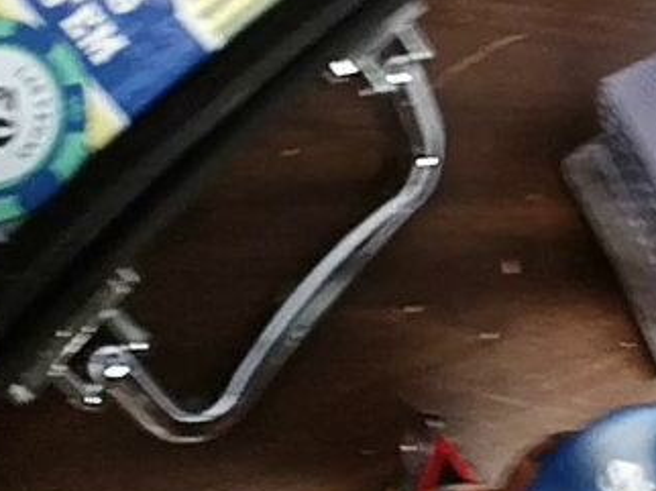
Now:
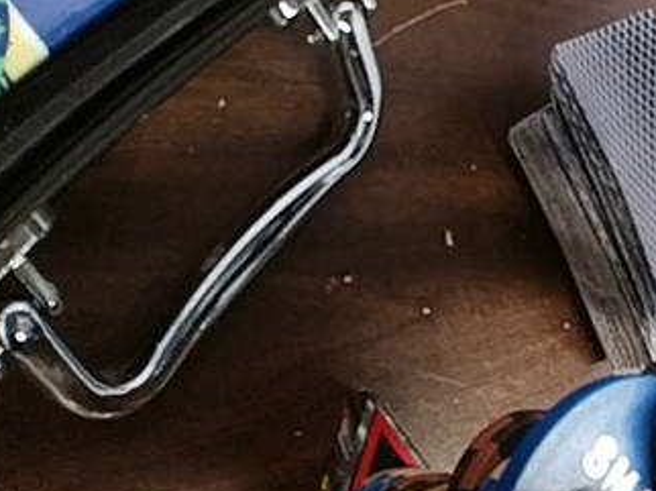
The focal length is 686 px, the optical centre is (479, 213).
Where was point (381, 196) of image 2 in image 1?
[443, 230]
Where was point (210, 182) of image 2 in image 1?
[282, 226]
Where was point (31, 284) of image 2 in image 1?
[120, 330]
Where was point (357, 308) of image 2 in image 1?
[422, 336]
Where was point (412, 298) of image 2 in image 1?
[474, 324]
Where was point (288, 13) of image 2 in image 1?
[341, 71]
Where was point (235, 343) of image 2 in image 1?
[308, 371]
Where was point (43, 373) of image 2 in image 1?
[132, 406]
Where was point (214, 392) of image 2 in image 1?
[289, 416]
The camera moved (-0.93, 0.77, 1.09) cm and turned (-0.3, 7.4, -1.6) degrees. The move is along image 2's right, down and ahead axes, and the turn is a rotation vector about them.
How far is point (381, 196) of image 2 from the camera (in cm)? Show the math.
In image 1: (443, 230)
Lens distortion: small
Without the rotation = (443, 230) rotated by (0.3, -7.4, 1.6) degrees = (353, 224)
Disparity in x = 353 - 381 = -28 px
Pixels from centre = 353 - 479 = -126 px
Depth = (focal length * move right - pixels from centre * move ahead) / disparity = (686 * (-0.93) - (-126) * 1.09) / (-28) = (-637.98 - (-137.34)) / (-28) = -500.64 / (-28) = 17.9 cm
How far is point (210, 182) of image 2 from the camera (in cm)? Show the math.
In image 1: (282, 226)
Lens distortion: too large to triangulate
Estimated depth ≈ 14.4 cm
